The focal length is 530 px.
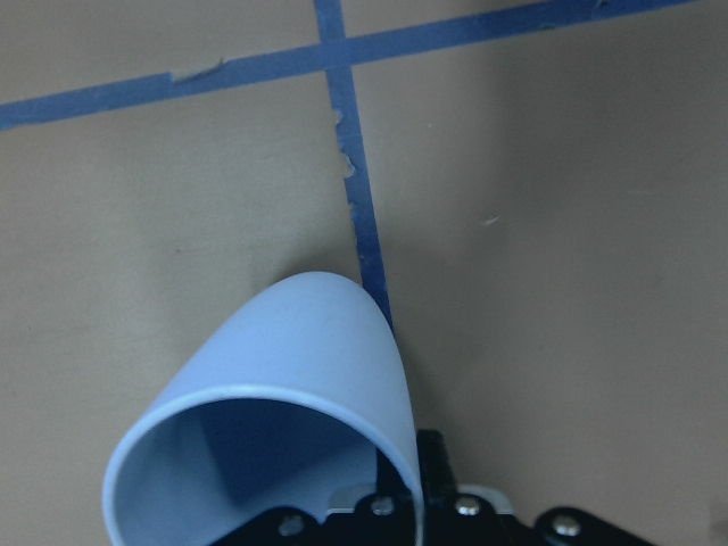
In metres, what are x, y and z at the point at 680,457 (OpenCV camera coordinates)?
(0.144, 0.084, 0.241)

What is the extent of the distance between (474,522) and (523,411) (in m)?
0.138

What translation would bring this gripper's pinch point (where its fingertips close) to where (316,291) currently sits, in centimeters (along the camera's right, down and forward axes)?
(-3.0, -5.2, 2.6)

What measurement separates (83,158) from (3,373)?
106mm

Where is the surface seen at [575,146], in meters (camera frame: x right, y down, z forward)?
(0.082, -0.051, 0.209)

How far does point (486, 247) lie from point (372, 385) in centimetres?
10.2

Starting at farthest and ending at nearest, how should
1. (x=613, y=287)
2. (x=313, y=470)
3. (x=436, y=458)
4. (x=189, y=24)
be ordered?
(x=613, y=287)
(x=189, y=24)
(x=313, y=470)
(x=436, y=458)

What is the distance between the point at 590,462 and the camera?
242 millimetres

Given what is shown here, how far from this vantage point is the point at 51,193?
216 mm

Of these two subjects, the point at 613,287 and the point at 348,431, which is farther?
the point at 613,287

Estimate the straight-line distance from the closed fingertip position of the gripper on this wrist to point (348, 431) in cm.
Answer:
3.9

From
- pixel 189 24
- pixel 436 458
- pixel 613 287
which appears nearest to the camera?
pixel 436 458

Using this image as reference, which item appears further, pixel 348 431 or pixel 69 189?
pixel 69 189

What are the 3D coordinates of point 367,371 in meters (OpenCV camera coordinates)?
(0.000, 0.026, 0.143)

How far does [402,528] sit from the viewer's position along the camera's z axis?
106 mm

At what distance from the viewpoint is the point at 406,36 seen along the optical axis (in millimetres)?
200

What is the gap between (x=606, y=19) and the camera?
198 millimetres

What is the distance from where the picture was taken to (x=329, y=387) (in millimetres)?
123

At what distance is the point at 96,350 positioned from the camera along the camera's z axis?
23.3 cm

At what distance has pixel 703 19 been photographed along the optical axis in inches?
7.76

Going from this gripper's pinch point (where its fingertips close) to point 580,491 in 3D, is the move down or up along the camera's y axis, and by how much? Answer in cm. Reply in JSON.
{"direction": "down", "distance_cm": 4.4}

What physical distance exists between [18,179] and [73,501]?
152 mm

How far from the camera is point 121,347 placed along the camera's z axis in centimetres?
23.2

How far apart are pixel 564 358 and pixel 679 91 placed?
0.116 metres

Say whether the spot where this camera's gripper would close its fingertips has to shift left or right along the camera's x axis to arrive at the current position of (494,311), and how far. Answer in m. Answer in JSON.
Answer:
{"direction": "right", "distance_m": 0.042}

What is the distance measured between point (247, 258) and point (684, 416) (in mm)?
205
